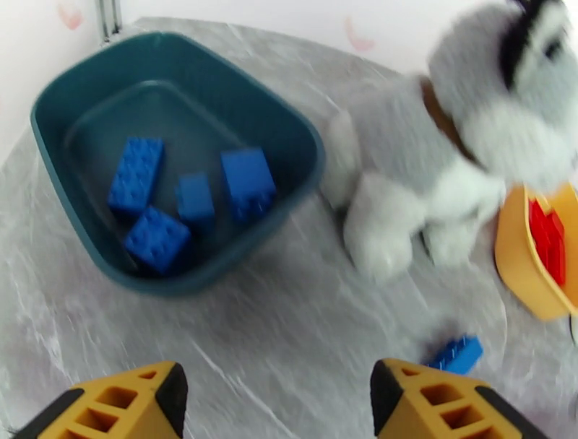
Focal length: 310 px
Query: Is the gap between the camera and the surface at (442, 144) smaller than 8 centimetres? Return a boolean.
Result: False
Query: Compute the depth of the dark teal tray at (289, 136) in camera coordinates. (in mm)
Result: 214 millimetres.
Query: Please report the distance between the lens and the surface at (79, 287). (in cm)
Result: It's 18.5 centimetres away.
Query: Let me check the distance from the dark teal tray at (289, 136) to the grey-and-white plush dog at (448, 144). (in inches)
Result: Just about 4.5 inches.
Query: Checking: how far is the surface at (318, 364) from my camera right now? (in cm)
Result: It's 19.3 centimetres away.
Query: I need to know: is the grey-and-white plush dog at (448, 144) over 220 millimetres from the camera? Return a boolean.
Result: False
